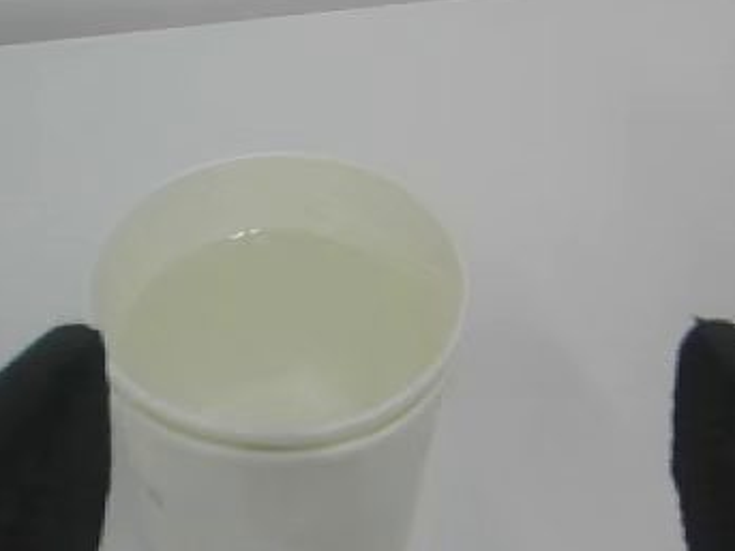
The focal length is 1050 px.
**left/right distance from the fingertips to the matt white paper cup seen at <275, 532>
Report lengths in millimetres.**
19 mm left.

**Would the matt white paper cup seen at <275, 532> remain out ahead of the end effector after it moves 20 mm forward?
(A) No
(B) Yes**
(B) Yes

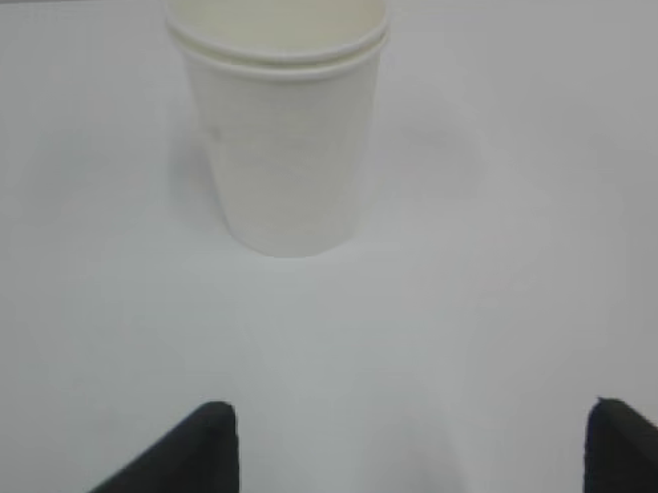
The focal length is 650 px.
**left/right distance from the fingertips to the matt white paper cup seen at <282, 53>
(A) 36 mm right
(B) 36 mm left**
(B) 36 mm left

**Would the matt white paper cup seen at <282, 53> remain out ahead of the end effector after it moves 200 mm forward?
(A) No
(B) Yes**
(A) No

